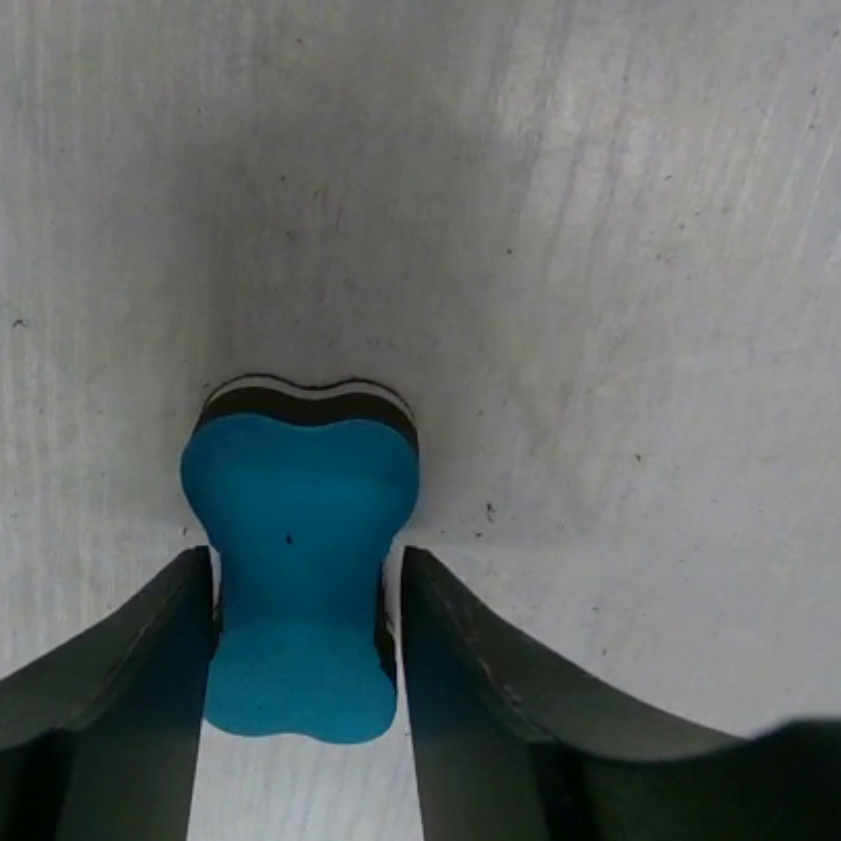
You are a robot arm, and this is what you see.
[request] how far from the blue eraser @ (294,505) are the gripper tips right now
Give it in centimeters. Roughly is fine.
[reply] Approx. 2 cm.
